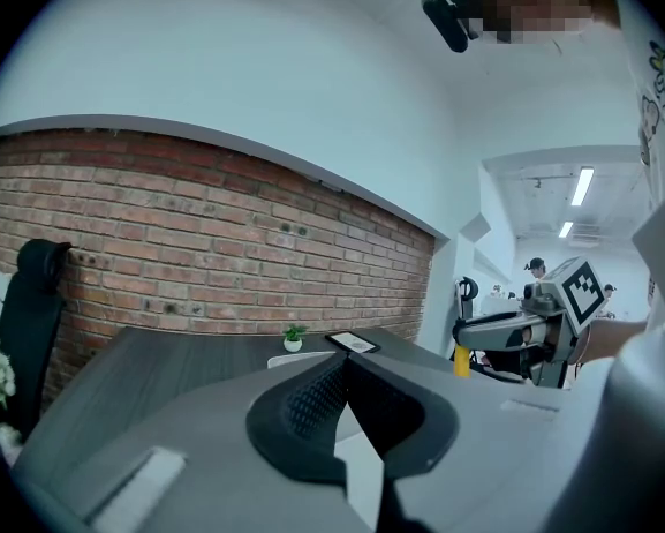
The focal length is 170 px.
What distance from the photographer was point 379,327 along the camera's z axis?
0.98 meters

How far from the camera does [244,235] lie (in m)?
0.59

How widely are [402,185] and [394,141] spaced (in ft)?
0.77

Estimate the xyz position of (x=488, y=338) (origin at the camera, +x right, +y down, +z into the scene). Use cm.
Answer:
(17.2, 8.0, 14.3)

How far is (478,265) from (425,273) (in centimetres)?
120.6

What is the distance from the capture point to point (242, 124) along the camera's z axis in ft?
1.39

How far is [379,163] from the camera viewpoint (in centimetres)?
70.4

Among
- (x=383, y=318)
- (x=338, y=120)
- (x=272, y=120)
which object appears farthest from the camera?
(x=383, y=318)

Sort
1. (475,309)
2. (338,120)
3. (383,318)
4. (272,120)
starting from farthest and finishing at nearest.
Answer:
(475,309) > (383,318) > (338,120) > (272,120)

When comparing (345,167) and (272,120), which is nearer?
(272,120)

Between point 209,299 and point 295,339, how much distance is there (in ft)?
1.12

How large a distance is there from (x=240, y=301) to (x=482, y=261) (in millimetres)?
2452

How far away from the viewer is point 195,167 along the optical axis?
47.5 centimetres

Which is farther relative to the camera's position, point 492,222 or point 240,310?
point 492,222

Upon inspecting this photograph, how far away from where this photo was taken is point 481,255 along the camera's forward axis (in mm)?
1569

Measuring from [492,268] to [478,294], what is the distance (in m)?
0.66

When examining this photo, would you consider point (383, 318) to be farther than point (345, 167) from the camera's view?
Yes

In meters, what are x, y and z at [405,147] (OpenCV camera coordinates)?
(0.380, -0.646, 0.785)

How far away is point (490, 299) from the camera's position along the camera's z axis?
5.497 ft

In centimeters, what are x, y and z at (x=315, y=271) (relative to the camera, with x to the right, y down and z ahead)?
(-7.5, 2.2, 74.7)

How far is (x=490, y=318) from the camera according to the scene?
0.19 m

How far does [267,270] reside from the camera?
2.123ft

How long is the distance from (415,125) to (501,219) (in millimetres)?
2642
